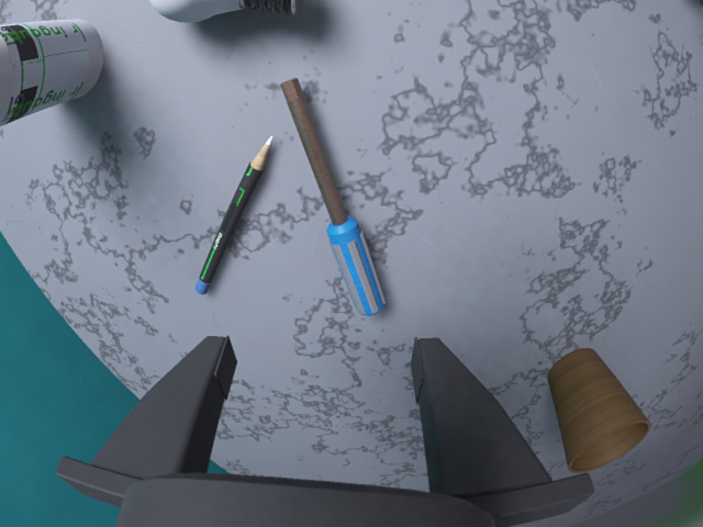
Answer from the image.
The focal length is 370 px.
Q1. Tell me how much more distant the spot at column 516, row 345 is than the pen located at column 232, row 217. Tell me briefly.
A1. By about 2.8 inches.

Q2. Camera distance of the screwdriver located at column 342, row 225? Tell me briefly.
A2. Roughly 7.9 inches.

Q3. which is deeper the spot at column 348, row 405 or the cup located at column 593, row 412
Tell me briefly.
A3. The spot at column 348, row 405.

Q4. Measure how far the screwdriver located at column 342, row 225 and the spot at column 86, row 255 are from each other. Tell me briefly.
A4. Just about 8.1 inches.

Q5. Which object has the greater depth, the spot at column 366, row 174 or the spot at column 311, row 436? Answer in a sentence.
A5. The spot at column 311, row 436 lies farther out.

